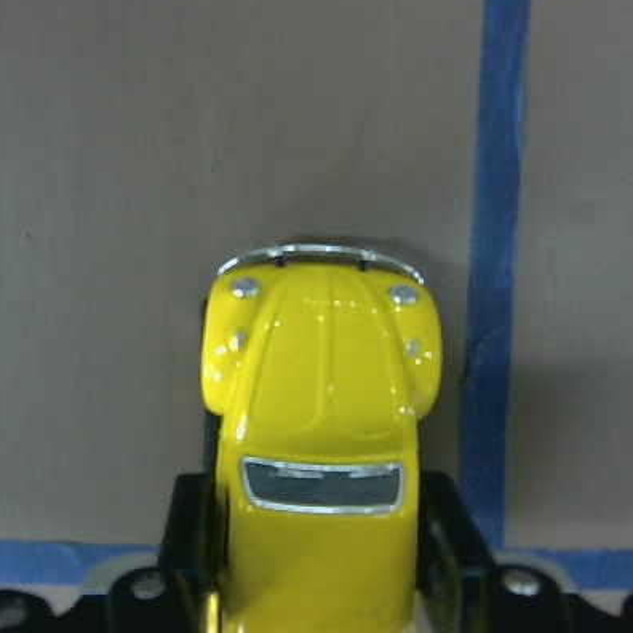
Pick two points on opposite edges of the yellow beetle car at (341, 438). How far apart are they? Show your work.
Physical size ≈ 3.8 cm
Edge pixels: (218, 438), (418, 438)
Apparent size = 418 - 218 = 200 px
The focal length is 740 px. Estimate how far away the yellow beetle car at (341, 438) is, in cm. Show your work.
Depth = focal length * physical size / apparent size = 740 * 3.8 / 200 = 14.1 cm
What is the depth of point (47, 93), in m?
0.166
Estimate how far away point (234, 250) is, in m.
0.167
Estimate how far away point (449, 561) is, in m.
0.125
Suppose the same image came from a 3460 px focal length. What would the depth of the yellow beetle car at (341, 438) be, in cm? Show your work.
Depth = focal length * physical size / apparent size = 3460 * 3.8 / 200 = 65.7 cm
